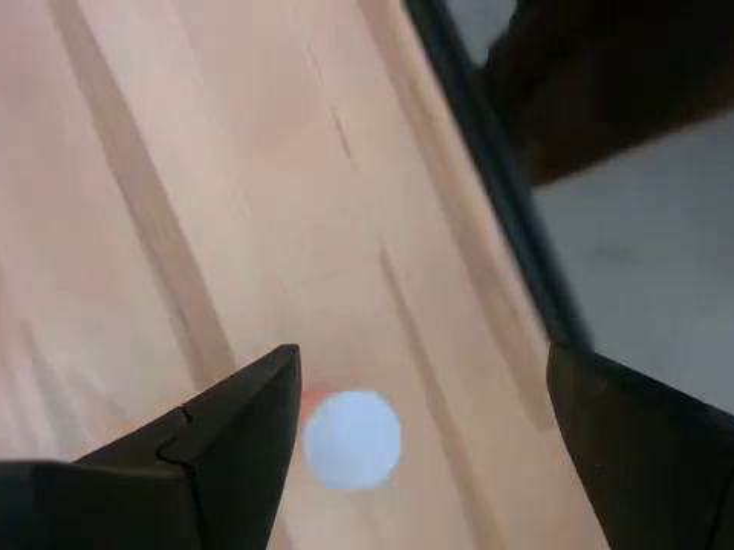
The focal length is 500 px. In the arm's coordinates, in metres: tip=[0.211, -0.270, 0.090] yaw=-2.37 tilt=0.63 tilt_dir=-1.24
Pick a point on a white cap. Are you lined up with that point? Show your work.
White cap: pixel (352, 433)
Going straight down, the gripper lands at: (337, 375)
Offset right in the picture ≈ -0.010 m, after correcting for the viewing angle (in raw pixels, the point is right of the landing spot)
Offset up in the picture ≈ -0.017 m
Picture right, in the arm's axes = (cos(yaw), sin(yaw)) = (cos(-2.37), sin(-2.37)) = (-0.717, -0.697)
Picture up, in the arm's axes = (-sin(yaw), cos(yaw)) = (0.697, -0.717)
Move = offset right × picture right + offset up × picture up = -0.010 × (-0.717, -0.697) + (-0.017) × (0.697, -0.717) = (-0.005, 0.019) m
Target = tip + move = (0.211, -0.270) + (-0.005, 0.019) = (0.206, -0.251) m
Distance to move = √((-0.005)² + 0.019²) = 0.01965 m
Lined up (within 0.02 m)? 0.01965 < 0.02, so yes
